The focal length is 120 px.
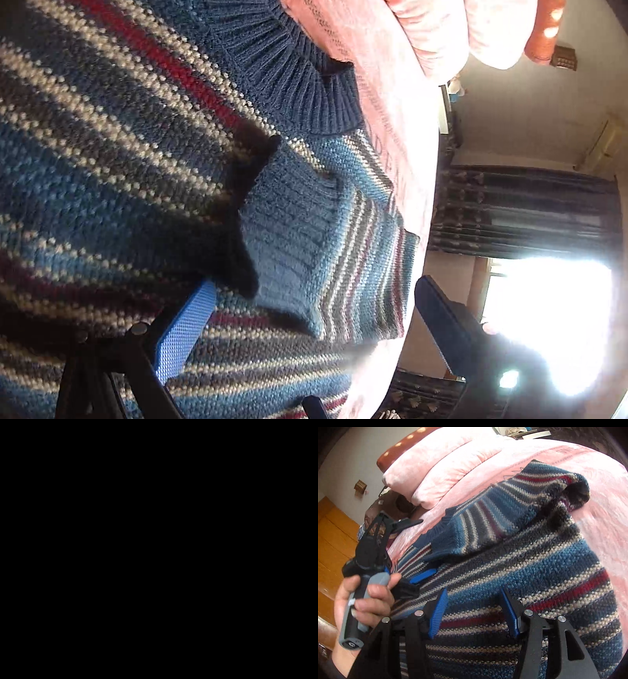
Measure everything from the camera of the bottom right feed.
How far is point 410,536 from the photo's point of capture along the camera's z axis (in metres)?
0.48

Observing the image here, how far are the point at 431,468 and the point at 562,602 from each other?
649 mm

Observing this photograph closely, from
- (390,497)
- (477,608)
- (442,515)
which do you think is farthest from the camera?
(390,497)

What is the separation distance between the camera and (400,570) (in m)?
0.34

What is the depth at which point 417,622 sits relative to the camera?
0.07 meters

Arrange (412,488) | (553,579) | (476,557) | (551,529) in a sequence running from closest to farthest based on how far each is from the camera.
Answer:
(553,579)
(551,529)
(476,557)
(412,488)

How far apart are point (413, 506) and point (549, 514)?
0.90 m

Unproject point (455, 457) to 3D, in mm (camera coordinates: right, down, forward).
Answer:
(-81, -480, 408)

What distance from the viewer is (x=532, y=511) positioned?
124mm

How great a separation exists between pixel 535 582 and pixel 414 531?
1.642 ft

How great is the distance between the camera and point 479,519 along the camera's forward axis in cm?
19.0

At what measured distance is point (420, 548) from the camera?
12.05 inches

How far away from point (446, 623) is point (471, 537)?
0.436ft

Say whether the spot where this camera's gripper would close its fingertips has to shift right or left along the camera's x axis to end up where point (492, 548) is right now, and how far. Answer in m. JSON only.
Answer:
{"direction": "right", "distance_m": 0.026}

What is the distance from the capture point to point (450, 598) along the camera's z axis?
0.533 feet

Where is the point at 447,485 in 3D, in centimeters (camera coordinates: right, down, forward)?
(-11.8, -33.9, 46.6)

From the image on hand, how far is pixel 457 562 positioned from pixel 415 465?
0.50 m

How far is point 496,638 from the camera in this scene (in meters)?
0.10

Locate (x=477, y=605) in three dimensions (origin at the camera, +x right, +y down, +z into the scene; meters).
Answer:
(0.005, 0.056, 0.135)

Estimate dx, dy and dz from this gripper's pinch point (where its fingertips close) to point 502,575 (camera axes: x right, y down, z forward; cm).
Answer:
(3.2, -1.7, 0.4)

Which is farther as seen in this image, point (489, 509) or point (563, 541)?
point (489, 509)

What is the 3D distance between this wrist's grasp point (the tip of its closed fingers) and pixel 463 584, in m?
0.03

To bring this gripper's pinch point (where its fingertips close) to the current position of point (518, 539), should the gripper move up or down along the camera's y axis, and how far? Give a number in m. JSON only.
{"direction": "up", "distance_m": 0.061}

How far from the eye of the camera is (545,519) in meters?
0.12

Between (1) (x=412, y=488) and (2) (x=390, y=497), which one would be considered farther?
(2) (x=390, y=497)

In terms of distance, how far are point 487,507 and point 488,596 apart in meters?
0.14

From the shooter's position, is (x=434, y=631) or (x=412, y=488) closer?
(x=434, y=631)
